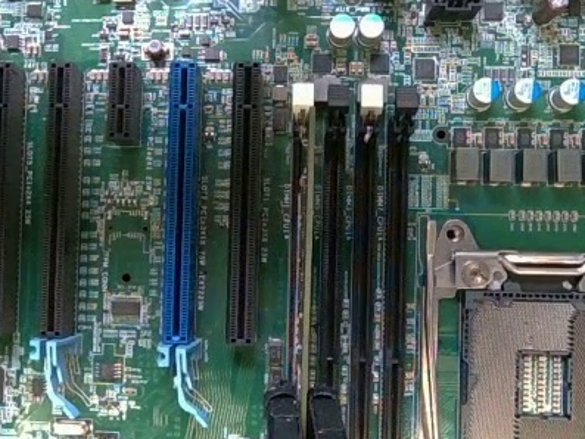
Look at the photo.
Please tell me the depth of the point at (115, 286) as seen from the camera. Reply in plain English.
Around 19.0 cm.
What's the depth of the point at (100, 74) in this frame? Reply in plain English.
Roughly 19.4 cm from the viewpoint.
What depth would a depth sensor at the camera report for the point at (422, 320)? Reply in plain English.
It's 18.6 cm away.
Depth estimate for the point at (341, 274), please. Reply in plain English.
The depth is 18.7 cm.
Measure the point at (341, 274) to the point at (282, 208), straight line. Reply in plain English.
Somewhere around 2.9 cm.
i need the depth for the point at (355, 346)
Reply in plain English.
Approximately 18.4 cm.
